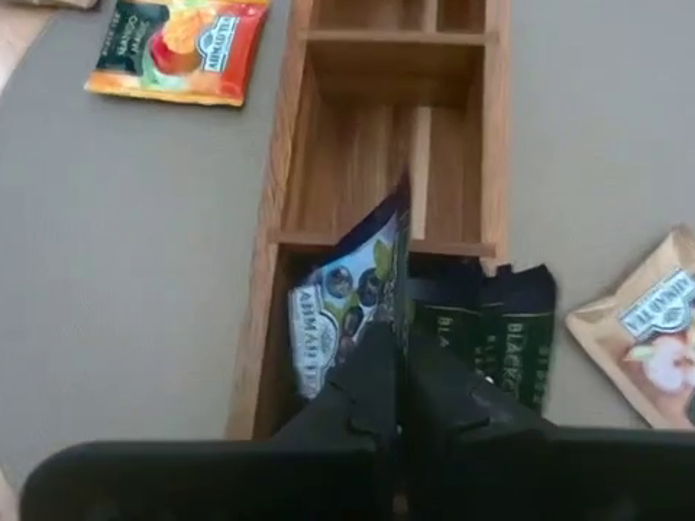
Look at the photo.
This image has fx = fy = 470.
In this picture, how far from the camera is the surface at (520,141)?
Estimated at 210 mm.

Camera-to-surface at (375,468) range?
About 35 mm.

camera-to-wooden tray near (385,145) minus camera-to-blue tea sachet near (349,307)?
It's 72 mm deeper.

